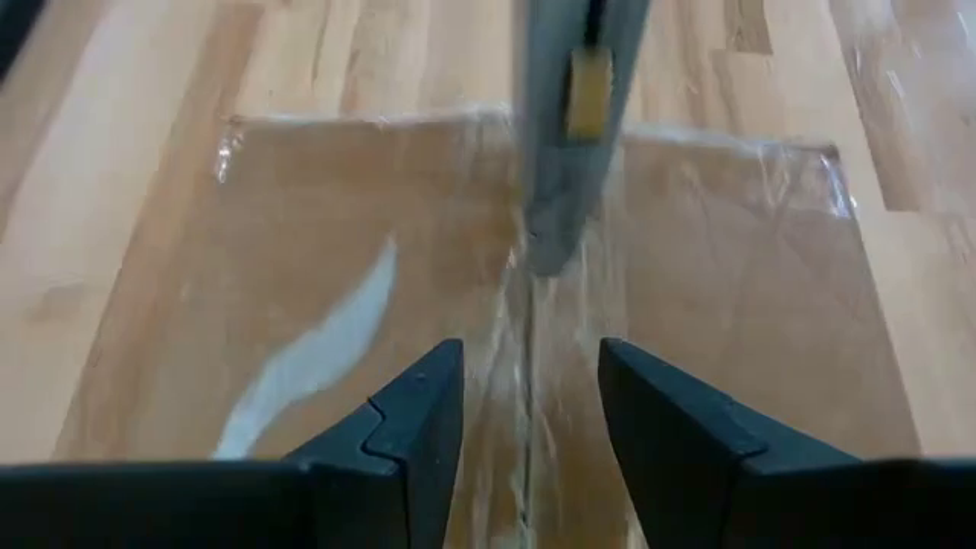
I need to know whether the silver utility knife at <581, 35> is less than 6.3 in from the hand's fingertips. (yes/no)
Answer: Yes
